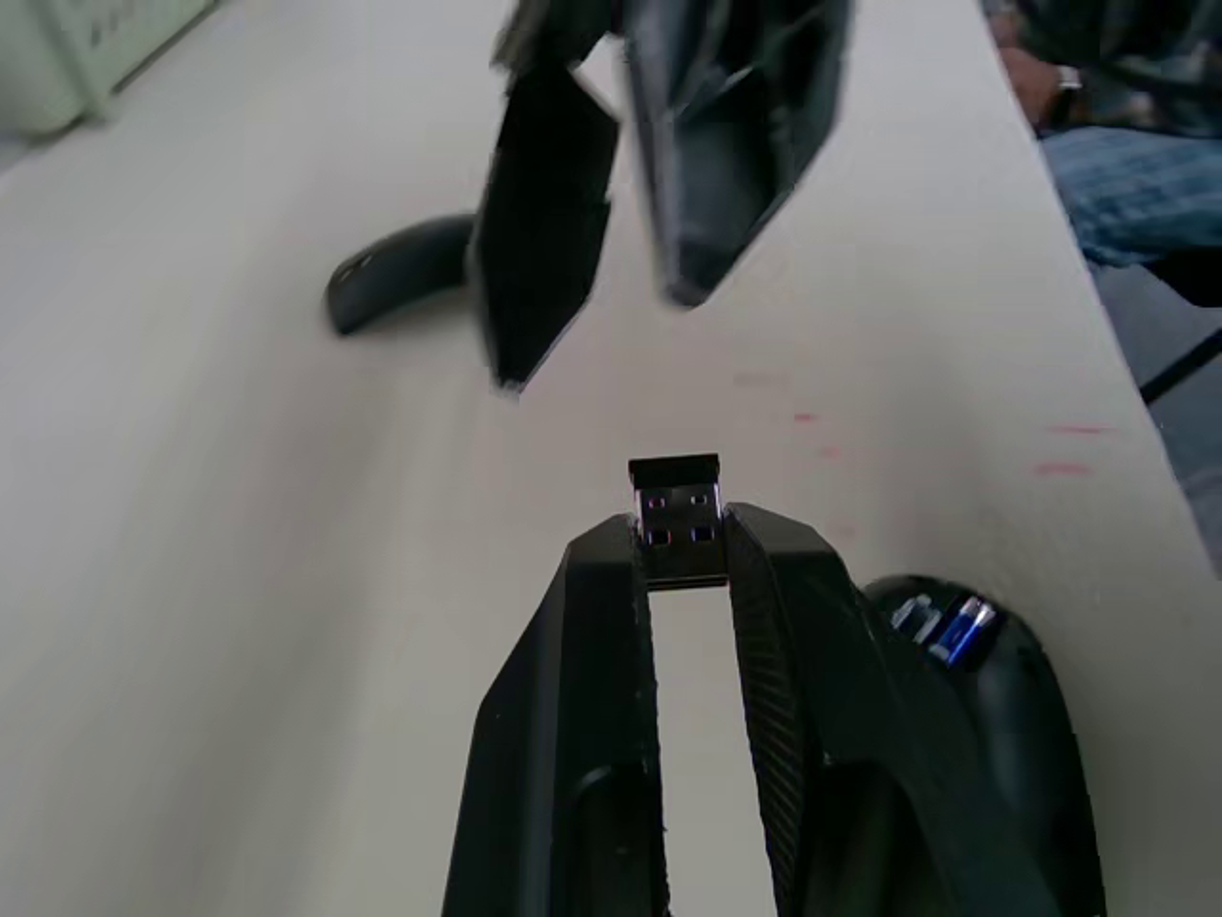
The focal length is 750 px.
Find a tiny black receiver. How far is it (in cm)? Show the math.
Location: (674, 493)
Endpoints: (673, 456), (681, 586)
Size in the image = √((681 - 673)² + (586 - 456)²) = 130 px
True size ≈ 1.8 cm
Distance = focal length × true size / size in the image = 750 × 1.8 / 130 = 10.4 cm
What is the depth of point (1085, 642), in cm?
24.1
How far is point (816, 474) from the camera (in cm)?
28.8
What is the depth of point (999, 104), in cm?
43.4
